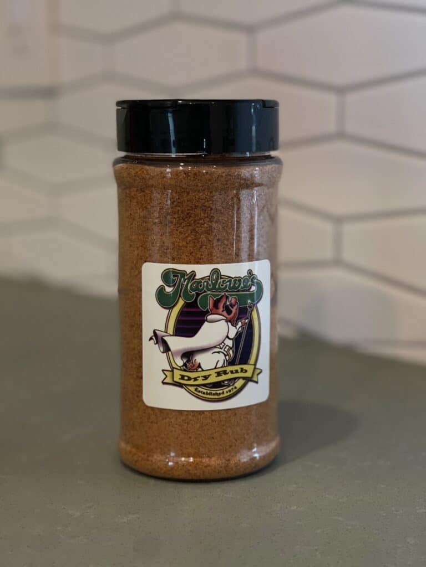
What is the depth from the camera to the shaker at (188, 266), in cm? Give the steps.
Edge pixels: (195, 99), (195, 481)
Real span parallel to the image plane ≈ 16.6 cm
Span in the image = 481 − 99 = 382 px
Focal length ≈ 1050 px
Distance from the camera = focal length × real span / span in the image = 1050 × 16.6 / 382 = 45.6 cm
